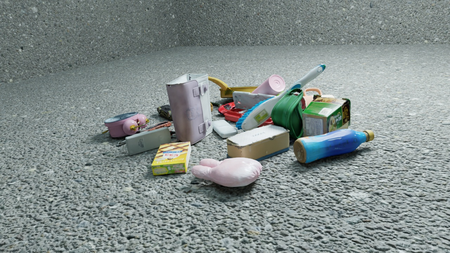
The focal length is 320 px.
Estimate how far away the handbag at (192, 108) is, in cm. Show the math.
Edges: (186, 74), (193, 144)
True size: about 22.0 cm
Size in the image = sqrt((193 - 186)^2 + (144 - 74)^2) = 70 px
Depth = focal length * true size / size in the image = 320 * 22.0 / 70 = 100.6 cm
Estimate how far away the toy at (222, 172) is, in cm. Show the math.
Edges: (191, 171), (261, 171)
True size: about 16.4 cm
Size in the image = 261 - 191 = 70 px
Depth = focal length * true size / size in the image = 320 * 16.4 / 70 = 75.0 cm
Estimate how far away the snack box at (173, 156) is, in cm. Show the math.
Edges: (153, 160), (189, 160)
True size: about 9.8 cm
Size in the image = 189 - 153 = 36 px
Depth = focal length * true size / size in the image = 320 * 9.8 / 36 = 87.1 cm
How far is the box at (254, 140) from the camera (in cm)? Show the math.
Edges: (227, 154), (289, 135)
True size: about 17.6 cm
Size in the image = sqrt((289 - 227)^2 + (154 - 135)^2) = 65 px
Depth = focal length * true size / size in the image = 320 * 17.6 / 65 = 86.6 cm
